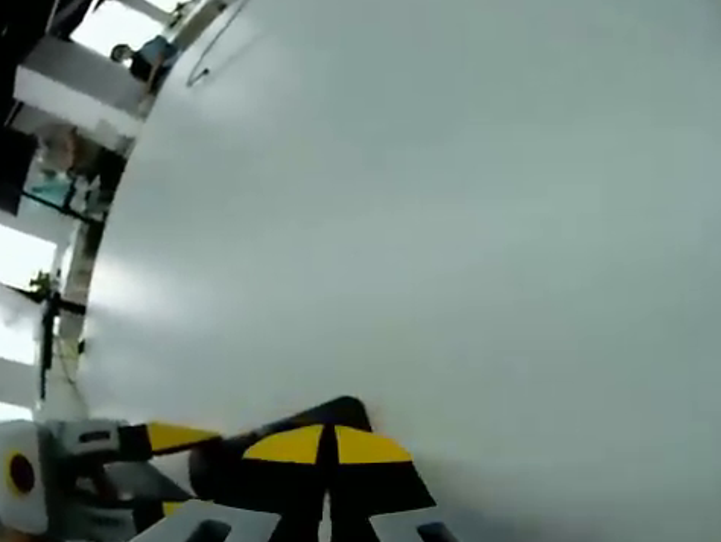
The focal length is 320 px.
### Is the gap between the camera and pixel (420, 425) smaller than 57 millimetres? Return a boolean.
False

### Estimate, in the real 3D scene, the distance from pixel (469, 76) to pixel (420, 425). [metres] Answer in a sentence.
The segment joining pixel (469, 76) and pixel (420, 425) has a length of 0.179 metres.

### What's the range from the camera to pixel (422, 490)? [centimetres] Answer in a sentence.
The camera is separated from pixel (422, 490) by 6.7 centimetres.

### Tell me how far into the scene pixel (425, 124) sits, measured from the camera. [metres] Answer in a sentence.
In camera coordinates, pixel (425, 124) has a depth of 0.161 metres.

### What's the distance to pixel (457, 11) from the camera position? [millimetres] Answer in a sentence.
The estimated depth of pixel (457, 11) from the camera is 170 millimetres.

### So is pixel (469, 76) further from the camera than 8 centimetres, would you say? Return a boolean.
True

